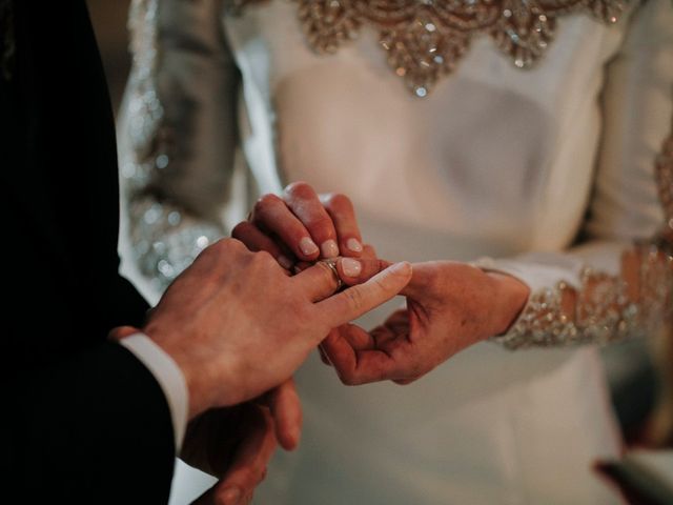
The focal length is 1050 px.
In camera coordinates, the white shirt cuff at pixel (164,380) has a depth of 68.2 cm.
